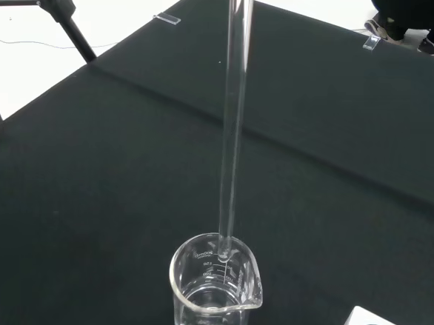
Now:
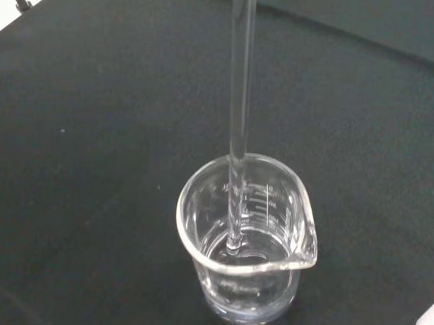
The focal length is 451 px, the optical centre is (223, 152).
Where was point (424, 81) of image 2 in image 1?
[330, 179]
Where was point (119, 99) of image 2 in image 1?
[103, 185]
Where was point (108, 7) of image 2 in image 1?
[91, 109]
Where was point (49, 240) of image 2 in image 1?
[52, 298]
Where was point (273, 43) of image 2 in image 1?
[223, 145]
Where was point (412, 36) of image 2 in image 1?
[322, 145]
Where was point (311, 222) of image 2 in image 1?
[258, 278]
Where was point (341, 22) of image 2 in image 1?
[272, 132]
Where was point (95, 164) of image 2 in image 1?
[86, 238]
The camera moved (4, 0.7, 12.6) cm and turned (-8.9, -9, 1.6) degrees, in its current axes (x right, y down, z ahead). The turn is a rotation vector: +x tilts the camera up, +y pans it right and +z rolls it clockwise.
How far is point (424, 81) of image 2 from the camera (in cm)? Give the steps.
Match in image 1: (330, 179)
Lens distortion: small
Without the rotation = (330, 179) rotated by (8.9, 9, -1.6) degrees = (409, 104)
Disparity in y = 104 − 81 = 23 px
Pixels from centre = 104 − 152 = -48 px
Depth = (focal length × move down − pixels from centre × move ahead) / disparity = (451 × 0.7 − (-48) × 12.6) / 23 = (315.7 − (-604.8)) / 23 = 920.5 / 23 = 40.0 cm
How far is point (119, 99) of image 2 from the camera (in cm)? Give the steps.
Match in image 1: (103, 185)
Lens distortion: small
Without the rotation = (103, 185) rotated by (8.9, 9, -1.6) degrees = (176, 117)
Disparity in x = 176 − 119 = 57 px
Pixels from centre = 176 − 223 = -47 px
Depth = (focal length × move right − pixels from centre × move ahead) / disparity = (451 × 4 − (-47) × 12.6) / 57 = (1804 − (-592.2)) / 57 = 2396.2 / 57 = 42.0 cm
